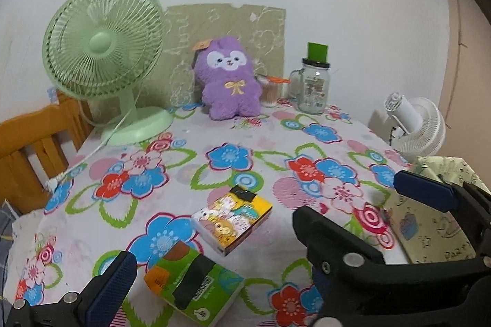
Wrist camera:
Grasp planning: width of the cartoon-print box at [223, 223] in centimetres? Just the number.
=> 5.2
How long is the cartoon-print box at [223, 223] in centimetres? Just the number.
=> 7.5
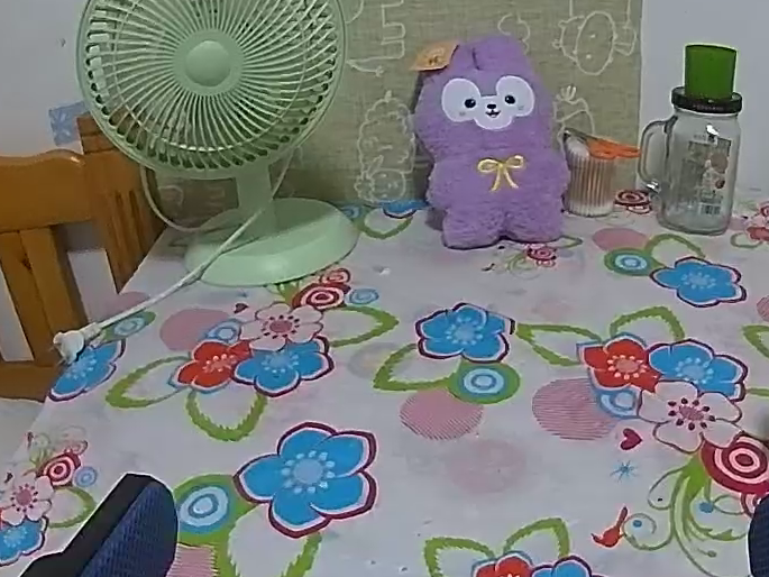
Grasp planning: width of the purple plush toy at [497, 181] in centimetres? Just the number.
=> 12.3
